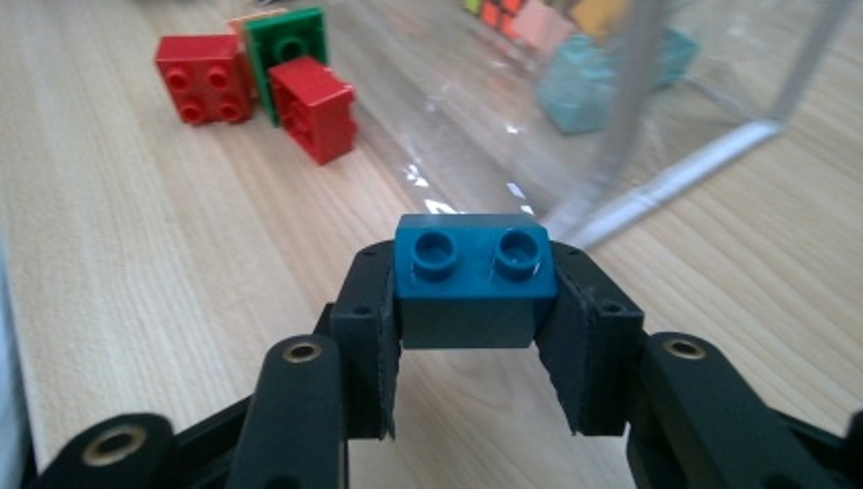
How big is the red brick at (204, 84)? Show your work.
Actual size ≈ 3.7 cm
Edges: (200, 35), (208, 122)
Size in pixels = sqrt((208 - 200)^2 + (122 - 35)^2) = 87 px
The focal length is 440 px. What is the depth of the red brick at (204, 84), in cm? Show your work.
Depth = focal length * actual size / size in pixels = 440 * 3.7 / 87 = 18.7 cm
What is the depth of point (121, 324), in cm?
14.5
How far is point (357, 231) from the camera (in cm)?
17.5
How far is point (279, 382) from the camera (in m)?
0.060
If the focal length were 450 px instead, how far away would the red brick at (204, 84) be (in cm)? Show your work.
Depth = focal length * actual size / size in pixels = 450 * 3.7 / 87 = 19.1 cm
